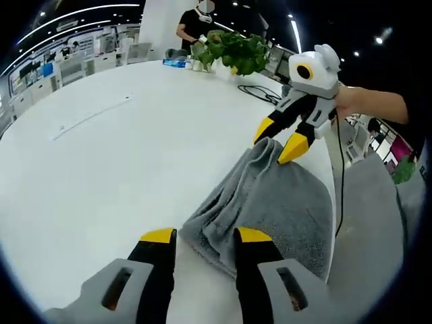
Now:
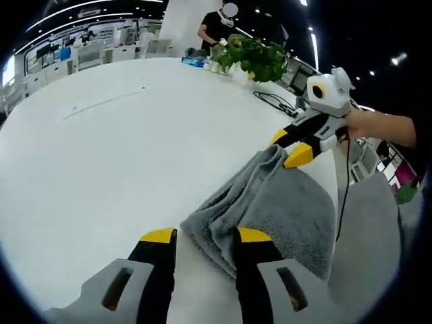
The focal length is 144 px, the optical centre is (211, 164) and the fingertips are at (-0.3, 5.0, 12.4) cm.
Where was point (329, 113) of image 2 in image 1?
[317, 94]
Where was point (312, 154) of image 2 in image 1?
[307, 145]
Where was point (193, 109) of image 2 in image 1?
[178, 113]
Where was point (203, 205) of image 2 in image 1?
[196, 213]
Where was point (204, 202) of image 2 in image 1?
[196, 210]
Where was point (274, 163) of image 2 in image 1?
[266, 158]
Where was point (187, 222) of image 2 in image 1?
[182, 231]
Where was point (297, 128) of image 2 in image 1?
[283, 114]
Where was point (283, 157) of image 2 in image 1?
[276, 151]
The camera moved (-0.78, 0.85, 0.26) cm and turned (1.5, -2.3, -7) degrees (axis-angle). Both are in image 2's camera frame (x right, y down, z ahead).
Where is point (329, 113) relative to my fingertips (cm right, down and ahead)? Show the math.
Same point in image 1: (317, 94)
Lens distortion: too large to triangulate
Depth by eye ≈ 17.5 cm
Right of the camera ≈ 20.5 cm
Down from the camera ≈ -8.9 cm
Offset = (right, down, depth) − fingertips = (20.5, -8.9, 17.5) − (-0.3, 5.0, 12.4) = (20.8, -13.9, 5.1) cm
Would closing now pinch that exact spot? no
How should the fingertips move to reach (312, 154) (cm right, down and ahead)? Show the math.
Same point in image 1: (307, 145)
Lens distortion: too large to triangulate
Depth by eye ≈ 17.5 cm
Right of the camera ≈ 14.9 cm
Down from the camera ≈ -1.4 cm
Offset = (right, down, depth) − fingertips = (14.9, -1.4, 17.5) − (-0.3, 5.0, 12.4) = (15.2, -6.4, 5.1) cm
Would closing now pinch that exact spot? no
